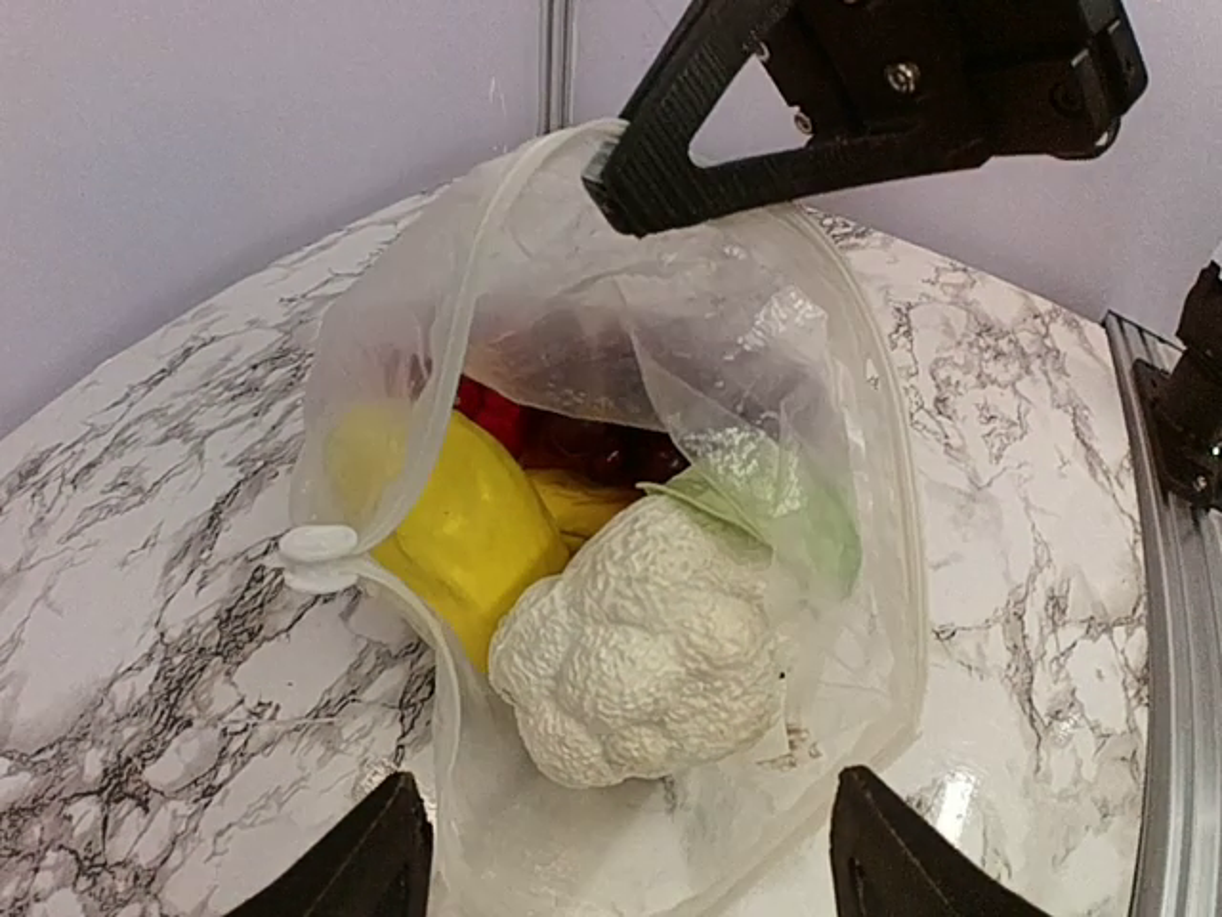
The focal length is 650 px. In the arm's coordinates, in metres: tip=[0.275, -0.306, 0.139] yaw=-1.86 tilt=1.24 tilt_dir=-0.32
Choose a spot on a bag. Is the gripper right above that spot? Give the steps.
Bag: pixel (718, 333)
Where the gripper would land: (599, 910)
Error right in the image ~ 0.017 m
Error up in the image ~ 0.086 m
Image right, in the arm's axes = (cos(yaw), sin(yaw)) = (cos(-1.86), sin(-1.86)) = (-0.285, -0.958)
Image up, in the arm's axes = (-sin(yaw), cos(yaw)) = (0.958, -0.285)
Move = error right * image right + error up * image up = 0.017 * (-0.285, -0.958) + 0.086 * (0.958, -0.285) = (0.078, -0.041) m
New position = tip + move = (0.275, -0.306) + (0.078, -0.041) = (0.353, -0.347) m
Distance to move = sqrt(0.078**2 + (-0.041)**2) = 0.088 m
Lined up (within 0.02 m)? 0.088 >= 0.02, so no
